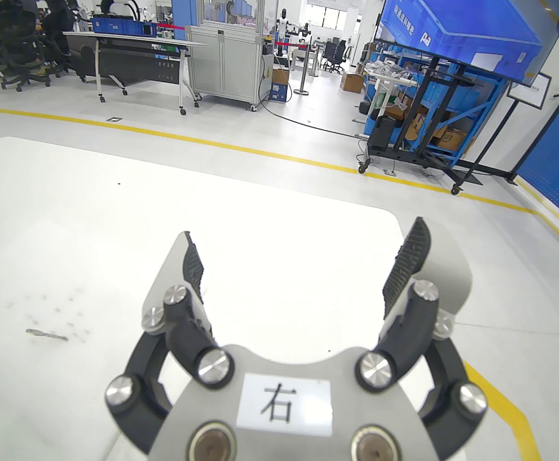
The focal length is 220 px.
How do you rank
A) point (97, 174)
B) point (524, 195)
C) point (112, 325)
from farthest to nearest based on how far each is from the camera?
point (524, 195)
point (97, 174)
point (112, 325)

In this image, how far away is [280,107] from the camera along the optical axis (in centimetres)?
258.5

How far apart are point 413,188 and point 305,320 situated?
1.74m

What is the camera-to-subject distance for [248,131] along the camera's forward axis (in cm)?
204.8

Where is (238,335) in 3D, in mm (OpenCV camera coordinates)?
(-49, 126, 271)

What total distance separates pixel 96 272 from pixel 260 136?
1.94 meters

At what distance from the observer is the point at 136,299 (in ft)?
0.92

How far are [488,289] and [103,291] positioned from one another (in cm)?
154.6

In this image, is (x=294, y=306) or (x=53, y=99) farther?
(x=53, y=99)

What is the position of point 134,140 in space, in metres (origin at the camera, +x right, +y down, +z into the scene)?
(-1.174, -0.727, 1.716)

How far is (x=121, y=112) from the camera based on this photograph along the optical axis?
6.685 feet

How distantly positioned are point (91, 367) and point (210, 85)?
3.01 metres

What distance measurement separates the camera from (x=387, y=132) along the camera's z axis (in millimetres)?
1859

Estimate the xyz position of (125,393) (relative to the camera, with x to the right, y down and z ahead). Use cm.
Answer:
(-4.5, 4.8, 6.3)

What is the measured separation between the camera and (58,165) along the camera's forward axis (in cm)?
43.8

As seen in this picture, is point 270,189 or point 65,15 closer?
point 270,189

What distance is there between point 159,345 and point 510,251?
192.2cm

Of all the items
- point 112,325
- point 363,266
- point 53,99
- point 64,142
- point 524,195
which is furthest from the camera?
point 53,99

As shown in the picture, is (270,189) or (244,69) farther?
(244,69)

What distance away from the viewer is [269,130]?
6.878 ft

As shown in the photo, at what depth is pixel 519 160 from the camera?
6.699ft

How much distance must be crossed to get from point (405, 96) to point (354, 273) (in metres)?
2.50

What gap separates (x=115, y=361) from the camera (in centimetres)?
23.5
